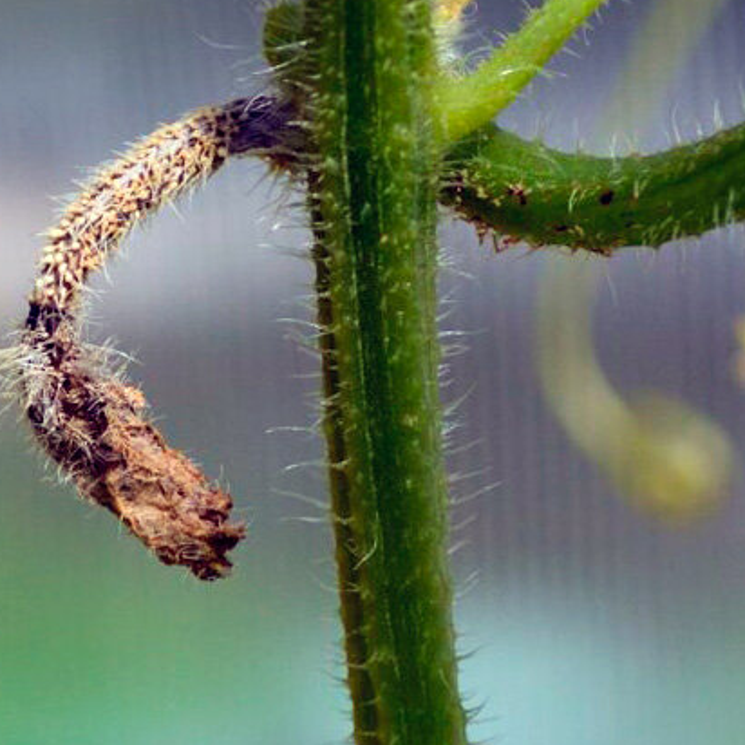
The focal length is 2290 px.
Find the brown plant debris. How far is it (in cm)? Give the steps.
Location: (87, 373)
Opposite edges: (113, 510), (156, 131)
Apparent size = sqrt((156 - 113)^2 + (510 - 131)^2) = 381 px
Physical size: about 2.7 cm
Distance = focal length * physical size / apparent size = 2290 * 2.7 / 381 = 16.2 cm
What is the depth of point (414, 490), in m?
0.159
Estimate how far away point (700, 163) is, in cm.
16.1
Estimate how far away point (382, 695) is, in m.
0.159
